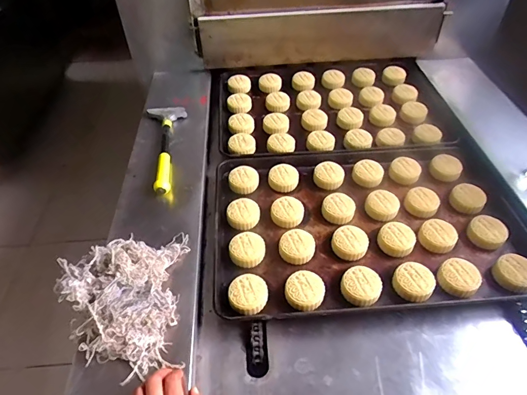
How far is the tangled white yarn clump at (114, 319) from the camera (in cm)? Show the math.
Opposite edges: (121, 238), (121, 386)
Physical size: about 23.6 cm
Apparent size = 386 - 238 = 148 px
Focal length: about 370 px
Distance = focal length * physical size / apparent size = 370 * 23.6 / 148 = 59.0 cm
